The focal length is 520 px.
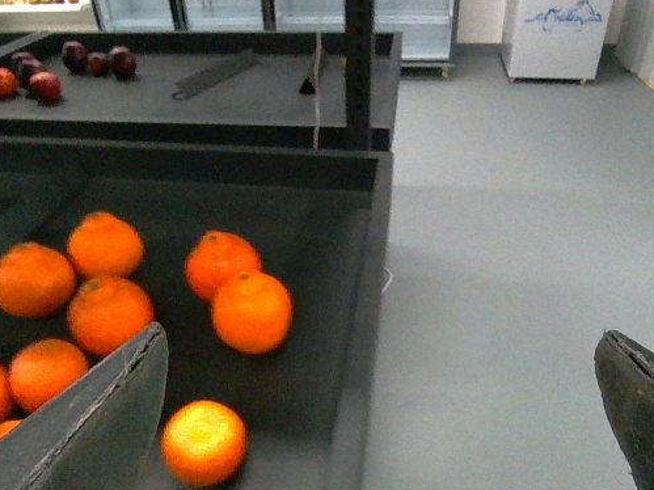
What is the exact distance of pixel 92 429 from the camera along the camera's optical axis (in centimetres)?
7.5

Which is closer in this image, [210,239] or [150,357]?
[150,357]

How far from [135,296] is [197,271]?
0.253 ft

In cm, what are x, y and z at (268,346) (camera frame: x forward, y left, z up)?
(59.5, 6.6, -11.4)

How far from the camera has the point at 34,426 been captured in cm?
7.3

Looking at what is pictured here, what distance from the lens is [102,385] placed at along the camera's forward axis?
0.081 m

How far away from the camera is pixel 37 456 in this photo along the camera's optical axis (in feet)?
0.222

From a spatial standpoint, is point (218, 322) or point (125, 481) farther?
point (218, 322)

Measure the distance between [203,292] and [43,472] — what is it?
61.1 cm

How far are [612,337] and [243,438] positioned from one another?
0.453 m

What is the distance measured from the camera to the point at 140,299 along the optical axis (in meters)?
0.629

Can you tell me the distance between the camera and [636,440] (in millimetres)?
88

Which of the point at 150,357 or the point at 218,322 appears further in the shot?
the point at 218,322

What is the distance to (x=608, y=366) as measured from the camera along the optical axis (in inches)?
3.77

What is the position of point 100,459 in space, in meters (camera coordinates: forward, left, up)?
(0.078, 0.033, -0.032)

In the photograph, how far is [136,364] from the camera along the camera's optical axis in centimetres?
8.7

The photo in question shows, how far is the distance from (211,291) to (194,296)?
0.222ft

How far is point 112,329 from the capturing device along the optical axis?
0.584 m

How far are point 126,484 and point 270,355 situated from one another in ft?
1.770

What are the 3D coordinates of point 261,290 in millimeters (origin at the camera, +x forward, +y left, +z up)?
(593, 74, -51)

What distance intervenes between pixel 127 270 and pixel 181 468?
13.41 inches
